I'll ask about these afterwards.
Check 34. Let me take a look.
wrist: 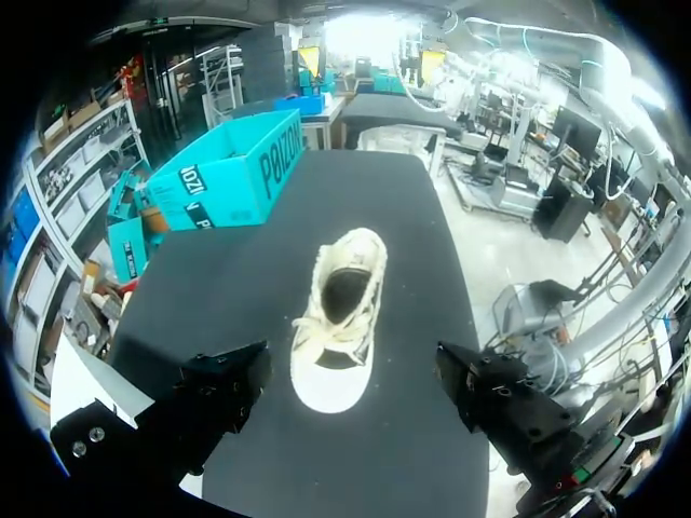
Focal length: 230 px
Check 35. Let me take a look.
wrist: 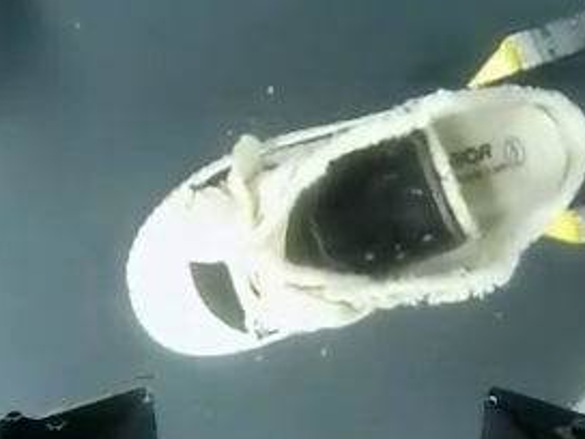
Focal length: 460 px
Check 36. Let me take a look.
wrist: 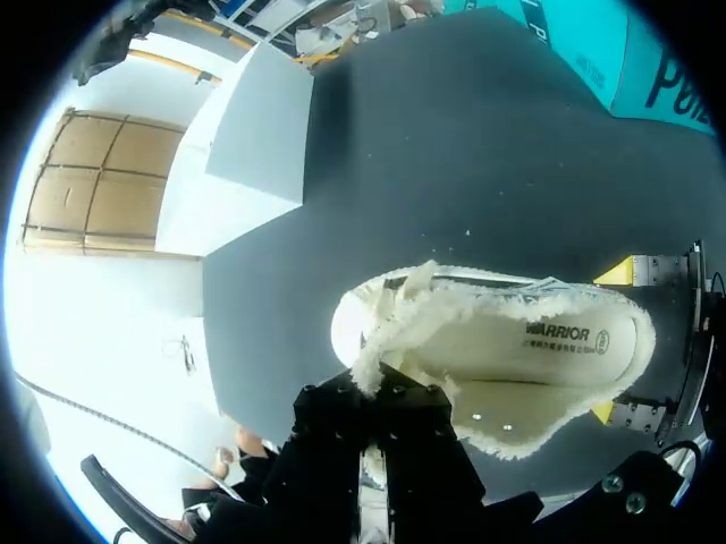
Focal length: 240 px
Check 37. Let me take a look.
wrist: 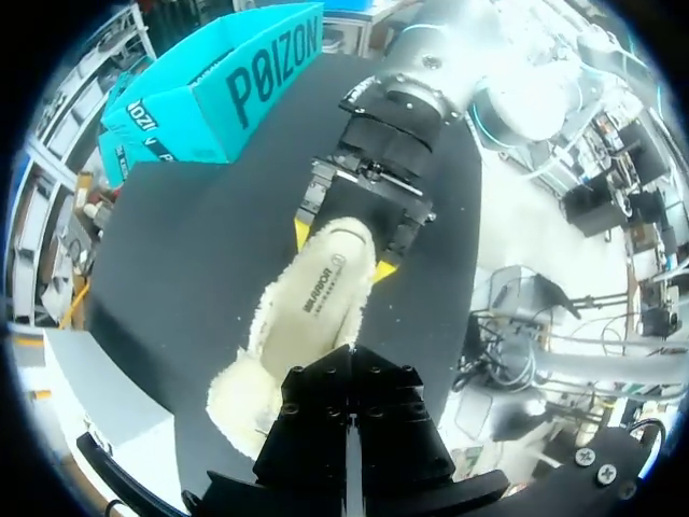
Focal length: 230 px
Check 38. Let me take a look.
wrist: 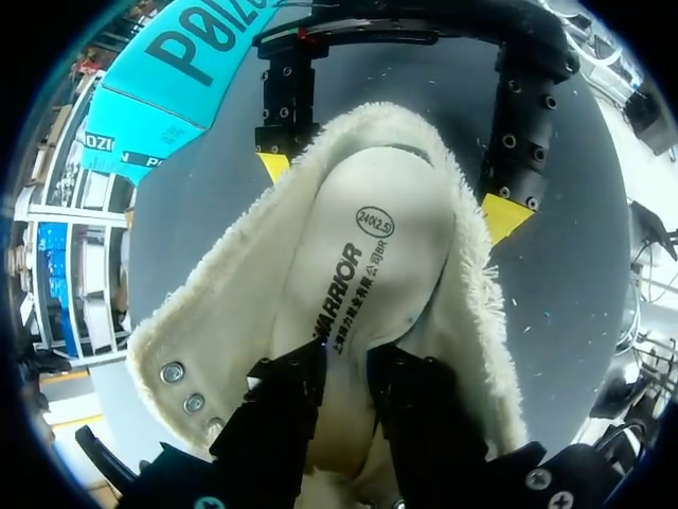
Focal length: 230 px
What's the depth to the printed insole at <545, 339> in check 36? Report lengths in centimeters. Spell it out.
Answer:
thirteen centimetres
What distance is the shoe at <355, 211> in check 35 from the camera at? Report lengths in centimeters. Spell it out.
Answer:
nineteen centimetres
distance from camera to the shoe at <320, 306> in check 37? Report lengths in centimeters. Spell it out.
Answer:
twenty-four centimetres
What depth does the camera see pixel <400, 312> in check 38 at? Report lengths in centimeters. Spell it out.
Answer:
nine centimetres
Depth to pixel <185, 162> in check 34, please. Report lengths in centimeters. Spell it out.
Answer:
forty-five centimetres
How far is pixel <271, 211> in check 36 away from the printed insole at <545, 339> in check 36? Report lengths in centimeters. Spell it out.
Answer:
thirty-three centimetres
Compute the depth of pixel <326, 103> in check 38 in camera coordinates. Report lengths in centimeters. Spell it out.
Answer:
thirteen centimetres
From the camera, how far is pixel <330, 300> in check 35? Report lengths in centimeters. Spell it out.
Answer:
seventeen centimetres
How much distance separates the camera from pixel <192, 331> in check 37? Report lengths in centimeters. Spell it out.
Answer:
twenty-three centimetres
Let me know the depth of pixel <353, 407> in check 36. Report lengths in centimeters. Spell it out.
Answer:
eight centimetres
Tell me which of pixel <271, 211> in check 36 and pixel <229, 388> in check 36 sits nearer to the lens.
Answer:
pixel <271, 211> in check 36
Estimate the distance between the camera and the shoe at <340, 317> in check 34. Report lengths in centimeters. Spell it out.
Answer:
twenty-three centimetres
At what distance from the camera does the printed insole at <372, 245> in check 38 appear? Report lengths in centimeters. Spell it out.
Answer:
nine centimetres
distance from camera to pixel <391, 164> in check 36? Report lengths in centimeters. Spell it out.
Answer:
twenty-three centimetres
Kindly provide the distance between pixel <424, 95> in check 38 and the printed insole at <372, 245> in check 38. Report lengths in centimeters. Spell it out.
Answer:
eleven centimetres
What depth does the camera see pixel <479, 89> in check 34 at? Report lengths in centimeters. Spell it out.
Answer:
two hundred sixteen centimetres
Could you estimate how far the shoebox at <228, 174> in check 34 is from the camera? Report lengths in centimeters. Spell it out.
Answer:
thirty-four centimetres
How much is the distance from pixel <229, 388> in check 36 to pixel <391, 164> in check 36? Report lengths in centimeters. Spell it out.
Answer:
fifty-one centimetres
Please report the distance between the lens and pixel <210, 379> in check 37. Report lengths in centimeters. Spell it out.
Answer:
twenty-two centimetres
